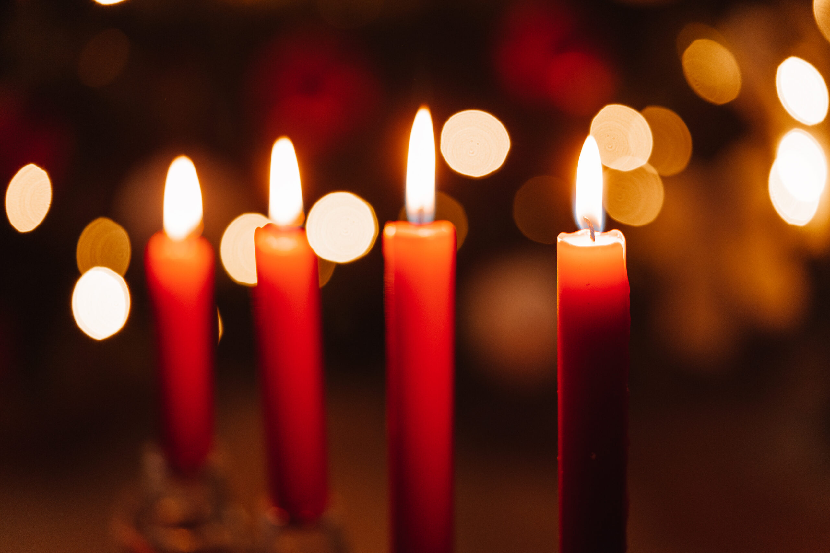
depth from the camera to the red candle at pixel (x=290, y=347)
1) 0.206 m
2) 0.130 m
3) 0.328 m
3

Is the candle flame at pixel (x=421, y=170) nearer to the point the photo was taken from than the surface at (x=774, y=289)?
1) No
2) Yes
2

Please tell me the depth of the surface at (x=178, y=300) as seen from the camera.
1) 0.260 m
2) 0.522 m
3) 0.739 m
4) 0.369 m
4

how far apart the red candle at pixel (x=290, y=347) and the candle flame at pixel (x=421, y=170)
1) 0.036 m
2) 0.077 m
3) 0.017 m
2

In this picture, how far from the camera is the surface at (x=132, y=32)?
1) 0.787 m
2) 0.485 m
2

